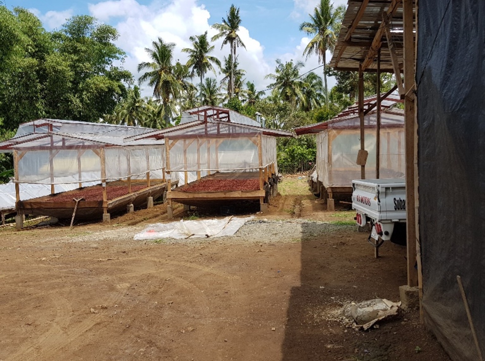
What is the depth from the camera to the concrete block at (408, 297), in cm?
459.4
